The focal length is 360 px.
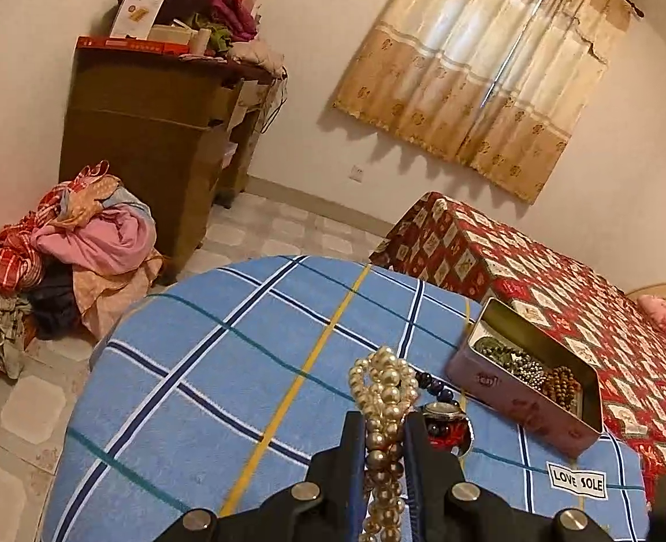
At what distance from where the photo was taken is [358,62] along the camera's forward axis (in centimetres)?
183.1

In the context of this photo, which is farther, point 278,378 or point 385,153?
point 385,153

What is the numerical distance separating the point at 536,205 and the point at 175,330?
2584 millimetres

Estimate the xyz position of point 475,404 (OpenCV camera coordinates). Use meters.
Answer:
(0.150, 0.138, 0.335)

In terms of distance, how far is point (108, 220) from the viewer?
3.067 feet

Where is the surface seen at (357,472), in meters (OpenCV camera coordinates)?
(0.005, 0.049, 0.077)

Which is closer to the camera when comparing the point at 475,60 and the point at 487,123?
the point at 475,60

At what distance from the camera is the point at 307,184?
2.28 metres

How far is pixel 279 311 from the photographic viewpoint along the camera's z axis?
34.4 centimetres

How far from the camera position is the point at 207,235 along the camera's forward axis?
1641 mm

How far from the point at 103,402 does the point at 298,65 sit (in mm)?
2151

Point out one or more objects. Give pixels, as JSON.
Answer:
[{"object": "pearl strand", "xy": [384, 395]}]

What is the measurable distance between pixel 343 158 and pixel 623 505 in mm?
2204

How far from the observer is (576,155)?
2.02 metres

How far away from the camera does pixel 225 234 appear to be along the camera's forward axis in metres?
1.71

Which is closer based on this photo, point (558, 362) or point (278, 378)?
point (278, 378)

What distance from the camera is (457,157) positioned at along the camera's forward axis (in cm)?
208.9

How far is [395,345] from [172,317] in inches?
9.01
